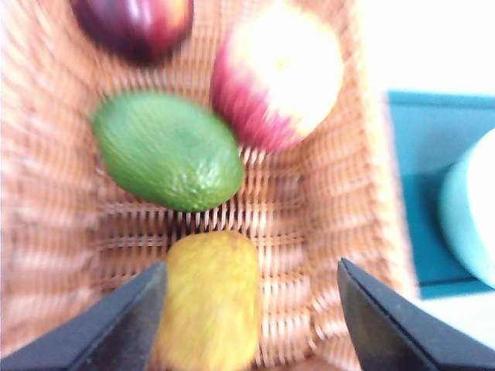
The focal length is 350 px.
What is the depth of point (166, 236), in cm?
21.2
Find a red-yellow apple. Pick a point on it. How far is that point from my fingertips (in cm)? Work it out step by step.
Where the fingertips would meet: pixel (256, 270), depth: about 12.3 cm
Red-yellow apple: pixel (279, 74), depth: about 17.8 cm
Forward = object depth - fingertip depth = 17.8 - 12.3 = 5.5 cm
Right of the fingertips: about 1.2 cm
Down from the fingertips: about -8.6 cm
Distance = sqrt(forward^2 + right^2 + down^2) = sqrt(5.5^2 + 1.2^2 + (-8.6)^2) = 10.3 cm
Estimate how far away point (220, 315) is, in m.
0.16
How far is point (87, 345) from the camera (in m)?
0.07
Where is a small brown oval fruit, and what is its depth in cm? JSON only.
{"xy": [209, 297], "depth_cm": 16.3}
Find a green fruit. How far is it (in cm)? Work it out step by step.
Pixel: (167, 151)
Edges: (92, 123), (243, 178)
Size in pixels = sqrt((243 - 92)^2 + (178 - 123)^2) = 161 px
Actual size: about 8.5 cm
Depth = focal length * actual size / size in pixels = 350 * 8.5 / 161 = 18.5 cm
